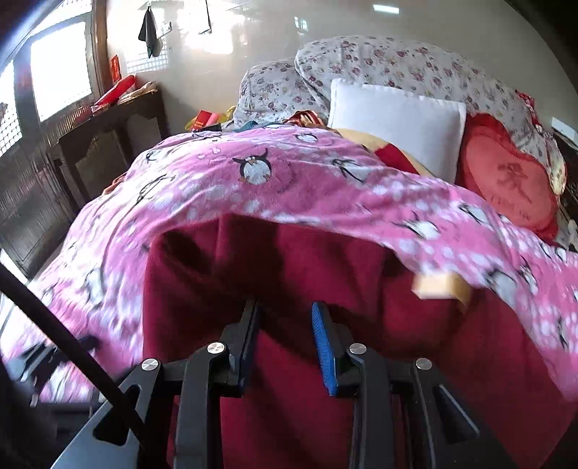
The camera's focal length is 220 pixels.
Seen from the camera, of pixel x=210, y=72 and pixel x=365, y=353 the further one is pixel x=210, y=72.
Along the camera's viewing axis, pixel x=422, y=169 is 39.8cm out.
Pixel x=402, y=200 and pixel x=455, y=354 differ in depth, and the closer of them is pixel x=455, y=354.
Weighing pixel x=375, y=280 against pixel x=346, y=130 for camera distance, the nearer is pixel x=375, y=280.
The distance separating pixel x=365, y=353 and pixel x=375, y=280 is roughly 6.1cm.
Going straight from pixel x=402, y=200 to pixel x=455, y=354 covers 18.8cm.
